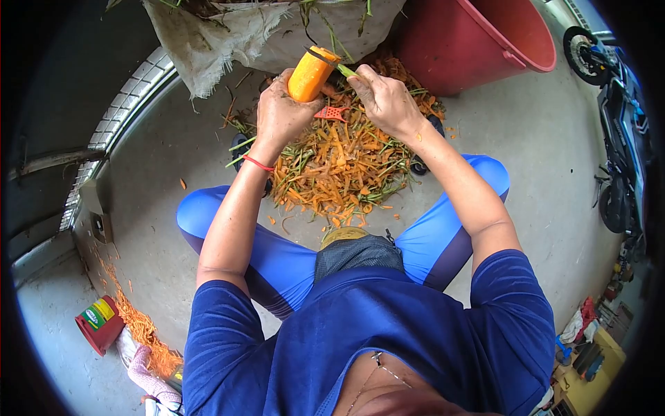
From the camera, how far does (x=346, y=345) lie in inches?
7.67

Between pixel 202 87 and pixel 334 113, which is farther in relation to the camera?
pixel 334 113

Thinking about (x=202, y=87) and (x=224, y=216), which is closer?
(x=224, y=216)

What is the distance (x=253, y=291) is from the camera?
39.3cm

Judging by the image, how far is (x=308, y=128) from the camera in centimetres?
69.9

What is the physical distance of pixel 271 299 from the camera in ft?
1.297

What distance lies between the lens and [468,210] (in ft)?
0.946

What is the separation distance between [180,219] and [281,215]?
0.532 m

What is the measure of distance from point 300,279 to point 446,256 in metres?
0.309

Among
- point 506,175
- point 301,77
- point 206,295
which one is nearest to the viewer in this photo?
point 206,295

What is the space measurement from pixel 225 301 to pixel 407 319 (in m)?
0.212

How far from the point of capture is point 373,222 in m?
0.853

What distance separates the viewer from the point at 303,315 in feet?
0.802

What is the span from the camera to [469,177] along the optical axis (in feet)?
0.886

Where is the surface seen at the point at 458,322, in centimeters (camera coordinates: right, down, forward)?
(13.4, 12.2, 17.6)

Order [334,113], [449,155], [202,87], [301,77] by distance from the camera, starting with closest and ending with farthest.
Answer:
[301,77] → [449,155] → [202,87] → [334,113]

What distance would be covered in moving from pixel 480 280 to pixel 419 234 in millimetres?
226

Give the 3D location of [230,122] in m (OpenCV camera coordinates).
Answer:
(-0.416, -0.343, 0.732)

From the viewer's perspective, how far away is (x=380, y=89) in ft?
0.787

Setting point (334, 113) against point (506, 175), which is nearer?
point (506, 175)

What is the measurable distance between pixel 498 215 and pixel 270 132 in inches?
14.29

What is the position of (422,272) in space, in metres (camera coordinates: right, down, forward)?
(0.191, 0.138, 0.415)

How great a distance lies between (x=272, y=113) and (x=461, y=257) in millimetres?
445
